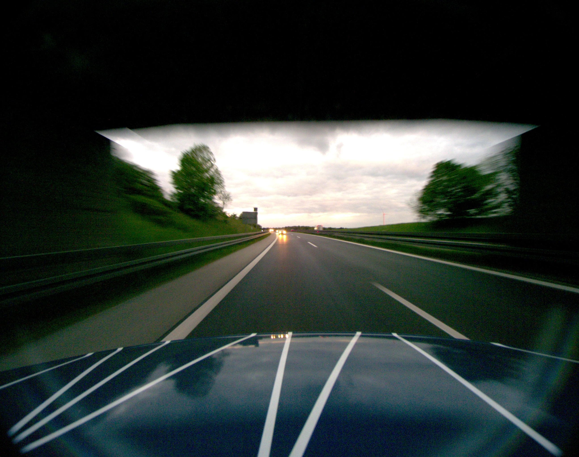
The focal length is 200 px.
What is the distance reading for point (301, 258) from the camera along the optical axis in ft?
35.8

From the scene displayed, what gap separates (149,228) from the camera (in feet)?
47.2

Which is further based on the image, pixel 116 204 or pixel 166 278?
pixel 116 204

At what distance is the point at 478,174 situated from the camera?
87.2 ft

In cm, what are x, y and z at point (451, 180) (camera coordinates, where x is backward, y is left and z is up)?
(-3040, -2406, 749)

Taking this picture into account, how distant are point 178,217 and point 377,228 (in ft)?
161

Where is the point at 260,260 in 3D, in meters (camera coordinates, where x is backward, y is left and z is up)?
(-10.87, 1.63, -1.61)

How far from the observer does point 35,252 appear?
18.5 ft

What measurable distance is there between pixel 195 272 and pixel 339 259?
653cm

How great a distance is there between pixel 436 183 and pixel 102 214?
134ft

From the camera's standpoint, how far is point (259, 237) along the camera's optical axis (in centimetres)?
3273

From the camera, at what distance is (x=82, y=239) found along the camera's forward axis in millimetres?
6900

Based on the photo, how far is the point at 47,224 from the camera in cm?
590

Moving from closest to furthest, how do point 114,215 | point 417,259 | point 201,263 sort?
point 114,215, point 417,259, point 201,263

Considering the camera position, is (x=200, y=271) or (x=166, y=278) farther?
(x=200, y=271)

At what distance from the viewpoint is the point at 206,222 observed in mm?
26565

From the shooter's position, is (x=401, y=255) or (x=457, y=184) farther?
(x=457, y=184)

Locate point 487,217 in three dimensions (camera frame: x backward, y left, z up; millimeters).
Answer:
(-29793, -28828, 2032)

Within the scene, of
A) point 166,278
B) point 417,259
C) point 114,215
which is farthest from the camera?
point 417,259

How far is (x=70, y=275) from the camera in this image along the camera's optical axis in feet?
21.5

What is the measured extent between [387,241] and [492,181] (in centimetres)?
2163

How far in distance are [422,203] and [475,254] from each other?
32631 millimetres

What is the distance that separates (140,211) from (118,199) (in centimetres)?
857
